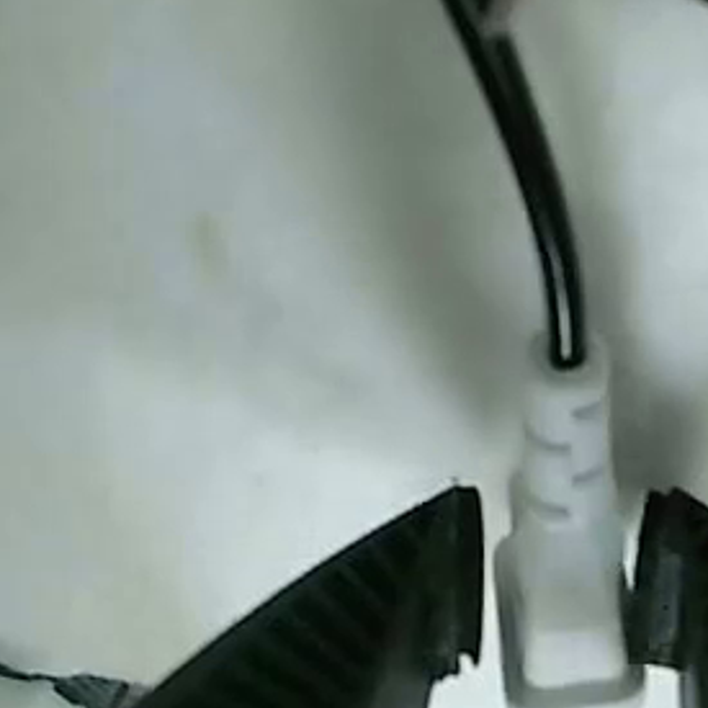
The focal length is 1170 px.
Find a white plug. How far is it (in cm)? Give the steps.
Location: (572, 683)
Edges: (498, 561), (621, 550)
Apparent span = √((621 − 498)² + (561 − 550)²) = 123 px
True span ≈ 1.3 cm
Depth = focal length × true span ÷ apparent span = 1170 × 1.3 ÷ 123 = 12.4 cm
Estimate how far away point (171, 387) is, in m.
0.14
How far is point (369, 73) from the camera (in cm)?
10.1
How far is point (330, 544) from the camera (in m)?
0.15
